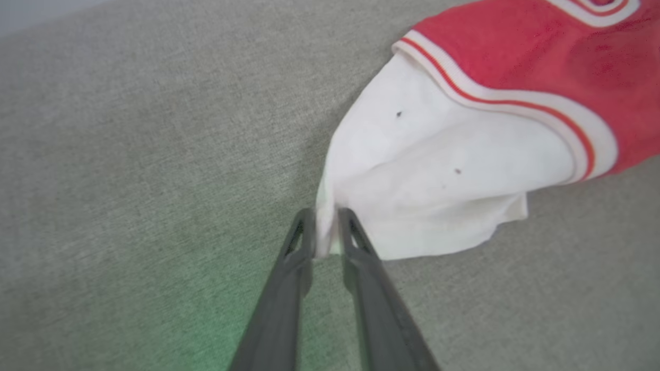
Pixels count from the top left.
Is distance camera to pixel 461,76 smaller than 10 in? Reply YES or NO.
YES.

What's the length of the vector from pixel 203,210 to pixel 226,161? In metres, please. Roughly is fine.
About 0.03 m.

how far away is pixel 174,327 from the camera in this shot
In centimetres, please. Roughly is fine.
About 12 cm.

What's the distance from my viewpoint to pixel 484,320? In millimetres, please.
About 132 mm.

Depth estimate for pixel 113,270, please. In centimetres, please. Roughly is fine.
About 12 cm.

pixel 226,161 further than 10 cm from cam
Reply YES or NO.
YES.

